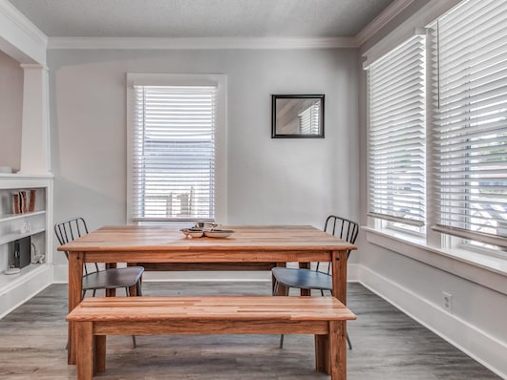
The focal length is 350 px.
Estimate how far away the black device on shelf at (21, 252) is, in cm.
375.2
